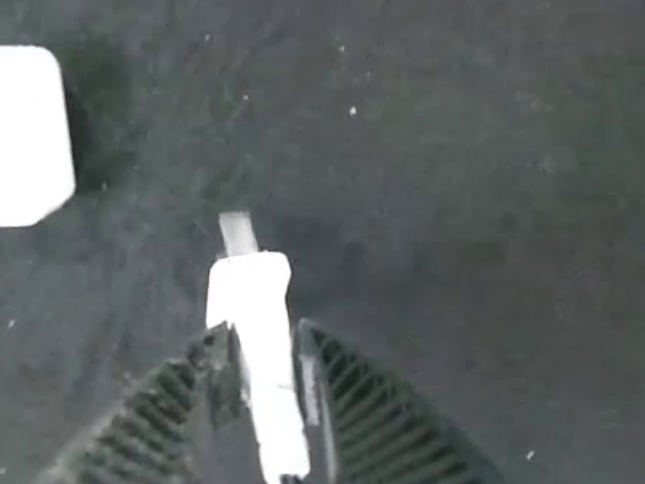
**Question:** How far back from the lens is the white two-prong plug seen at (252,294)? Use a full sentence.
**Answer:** The distance between the lens and the white two-prong plug seen at (252,294) is 0.121 m.

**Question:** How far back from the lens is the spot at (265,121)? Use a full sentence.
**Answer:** The distance between the lens and the spot at (265,121) is 0.134 m.

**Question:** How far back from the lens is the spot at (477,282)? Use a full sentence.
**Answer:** The distance between the lens and the spot at (477,282) is 0.148 m.

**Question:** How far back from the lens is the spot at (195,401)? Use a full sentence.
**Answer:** The distance between the lens and the spot at (195,401) is 0.104 m.

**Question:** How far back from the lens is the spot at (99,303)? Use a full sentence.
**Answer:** The distance between the lens and the spot at (99,303) is 0.139 m.

